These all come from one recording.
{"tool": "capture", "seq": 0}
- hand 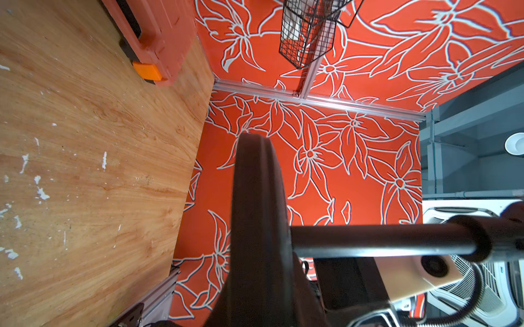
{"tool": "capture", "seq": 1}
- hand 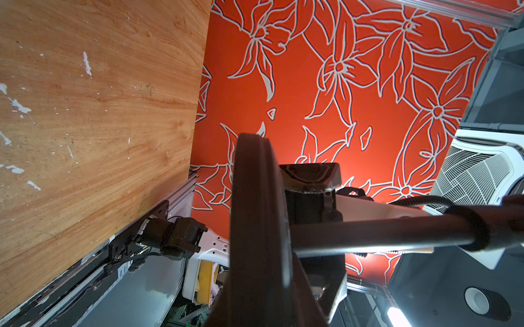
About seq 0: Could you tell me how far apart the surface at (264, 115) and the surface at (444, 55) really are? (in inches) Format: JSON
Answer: {"estimate_in": 24.1}
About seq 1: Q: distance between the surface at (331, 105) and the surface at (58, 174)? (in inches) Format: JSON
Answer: {"estimate_in": 27.9}
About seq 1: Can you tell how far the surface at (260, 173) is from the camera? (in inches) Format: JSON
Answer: {"estimate_in": 2.9}
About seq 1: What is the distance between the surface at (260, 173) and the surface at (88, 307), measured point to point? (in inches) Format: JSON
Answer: {"estimate_in": 20.0}
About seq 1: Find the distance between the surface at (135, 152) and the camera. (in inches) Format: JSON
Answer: {"estimate_in": 15.0}
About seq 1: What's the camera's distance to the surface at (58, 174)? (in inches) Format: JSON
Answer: {"estimate_in": 9.7}
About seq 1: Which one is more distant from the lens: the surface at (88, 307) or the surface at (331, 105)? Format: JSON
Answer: {"estimate": "surface at (331, 105)"}
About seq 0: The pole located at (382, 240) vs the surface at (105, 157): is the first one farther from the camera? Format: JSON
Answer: {"estimate": false}
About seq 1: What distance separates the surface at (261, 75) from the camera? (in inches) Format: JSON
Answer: {"estimate_in": 26.5}
